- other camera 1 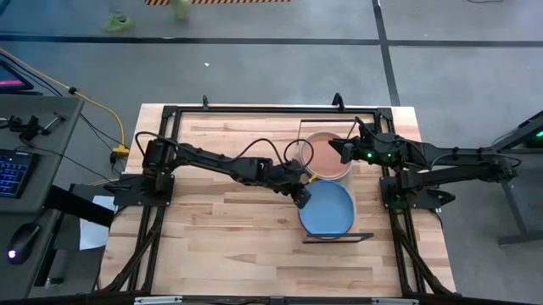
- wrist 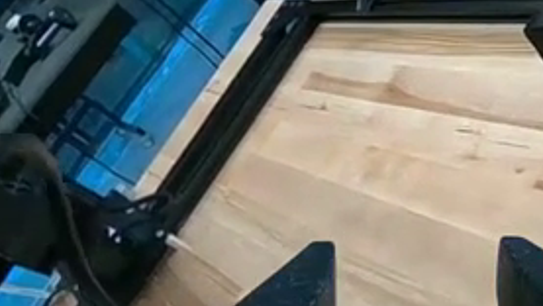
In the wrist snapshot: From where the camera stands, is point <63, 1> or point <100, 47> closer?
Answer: point <100, 47>
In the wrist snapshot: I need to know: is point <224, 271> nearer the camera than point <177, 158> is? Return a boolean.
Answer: true
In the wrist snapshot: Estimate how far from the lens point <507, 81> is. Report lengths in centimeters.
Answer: approximately 48.1 centimetres
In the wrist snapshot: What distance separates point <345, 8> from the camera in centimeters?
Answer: approximately 72.2 centimetres
